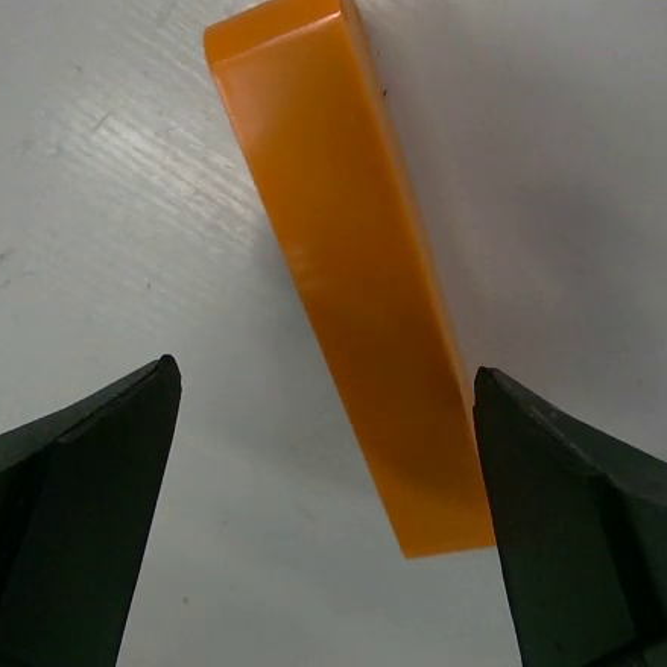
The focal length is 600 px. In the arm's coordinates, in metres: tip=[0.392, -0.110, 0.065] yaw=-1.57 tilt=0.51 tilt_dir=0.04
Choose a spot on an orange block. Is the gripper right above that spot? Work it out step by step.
Orange block: pixel (292, 67)
Spot straight below the gripper: (326, 365)
Error right in the image: about -0.007 m
Error up in the image: about 0.072 m
Image right, in the arm's axes = (cos(yaw), sin(yaw)) = (cos(-1.57), sin(-1.57)) = (0.001, -1.000)
Image up, in the arm's axes = (-sin(yaw), cos(yaw)) = (1.000, 0.001)
Move = error right * image right + error up * image up = -0.007 * (0.001, -1.000) + 0.072 * (1.000, 0.001) = (0.072, 0.007) m
Target = tip + move = (0.392, -0.110) + (0.072, 0.007) = (0.464, -0.103) m
Length of the move = sqrt(0.072^2 + 0.007^2) = 0.072 m
Lined up (within 0.02 m)? 0.072 >= 0.02, so no
